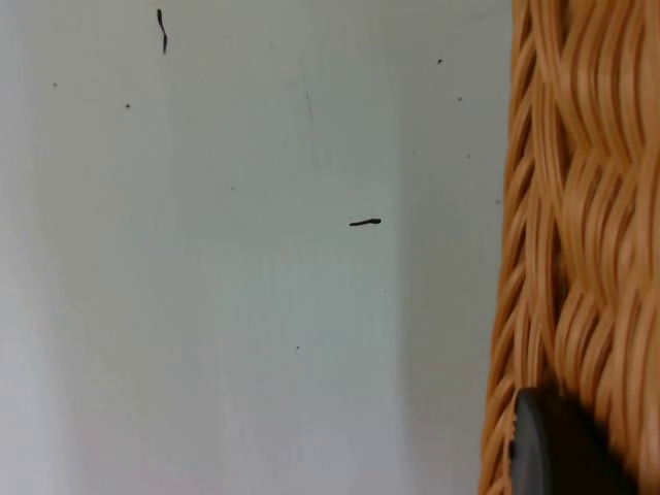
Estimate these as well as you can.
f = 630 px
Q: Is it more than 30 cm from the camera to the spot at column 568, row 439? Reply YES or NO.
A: NO.
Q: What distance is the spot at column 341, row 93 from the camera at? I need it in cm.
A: Roughly 22.9 cm.
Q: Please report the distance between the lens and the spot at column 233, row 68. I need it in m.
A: Roughly 0.216 m.
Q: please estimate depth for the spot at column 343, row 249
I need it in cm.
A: Roughly 24.2 cm.
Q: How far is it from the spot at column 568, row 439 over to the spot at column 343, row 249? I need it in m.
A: Roughly 0.134 m.
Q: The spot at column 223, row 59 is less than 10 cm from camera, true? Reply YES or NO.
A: NO.
